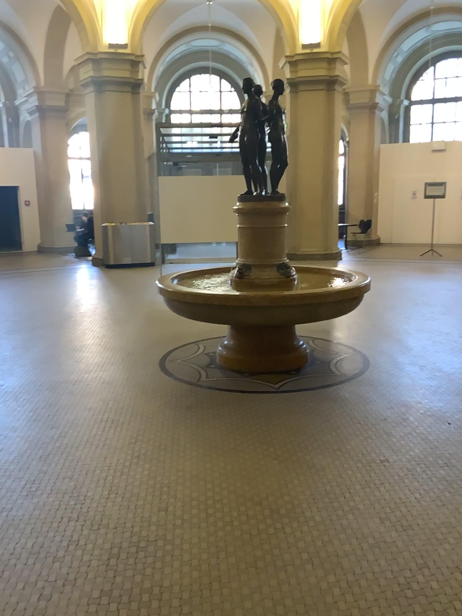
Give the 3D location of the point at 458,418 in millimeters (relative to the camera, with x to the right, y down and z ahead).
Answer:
(1540, 745, 3828)

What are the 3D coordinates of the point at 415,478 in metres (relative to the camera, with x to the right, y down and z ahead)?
(1.00, 0.92, 3.06)

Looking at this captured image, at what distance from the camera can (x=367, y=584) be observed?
7.41 feet

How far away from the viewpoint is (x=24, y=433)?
3724 mm

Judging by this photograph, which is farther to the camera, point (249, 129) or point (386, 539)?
point (249, 129)

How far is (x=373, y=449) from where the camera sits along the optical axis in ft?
11.2

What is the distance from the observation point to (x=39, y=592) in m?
2.25

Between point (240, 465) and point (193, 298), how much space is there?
5.49 ft

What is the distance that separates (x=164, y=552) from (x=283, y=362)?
106 inches

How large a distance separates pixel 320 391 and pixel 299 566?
2.17 meters

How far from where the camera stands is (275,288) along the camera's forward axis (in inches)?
182

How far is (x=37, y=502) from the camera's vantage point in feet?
9.49

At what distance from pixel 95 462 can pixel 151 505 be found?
61 centimetres

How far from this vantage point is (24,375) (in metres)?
4.85

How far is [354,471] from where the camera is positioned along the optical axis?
10.4 ft

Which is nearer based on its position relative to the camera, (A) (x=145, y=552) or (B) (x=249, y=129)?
(A) (x=145, y=552)

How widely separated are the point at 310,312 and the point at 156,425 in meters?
1.49

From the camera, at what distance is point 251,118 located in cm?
487

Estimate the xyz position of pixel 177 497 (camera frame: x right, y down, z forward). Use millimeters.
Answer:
(-275, 975, 2926)

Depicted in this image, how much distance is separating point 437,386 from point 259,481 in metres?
2.02
